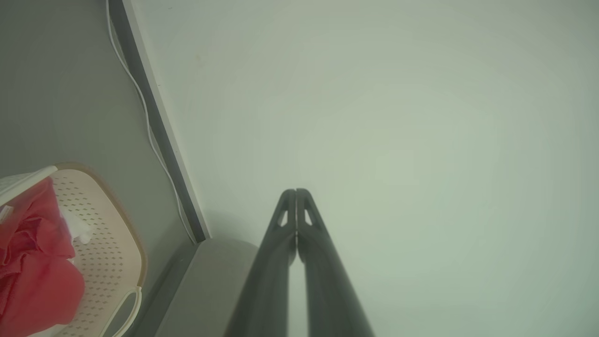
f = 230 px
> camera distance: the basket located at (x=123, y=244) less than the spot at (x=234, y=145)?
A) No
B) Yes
B
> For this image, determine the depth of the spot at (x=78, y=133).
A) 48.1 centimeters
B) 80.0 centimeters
A
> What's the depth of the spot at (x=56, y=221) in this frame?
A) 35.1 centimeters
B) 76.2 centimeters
A
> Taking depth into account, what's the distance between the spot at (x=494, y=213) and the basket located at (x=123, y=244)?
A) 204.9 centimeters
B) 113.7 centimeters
B
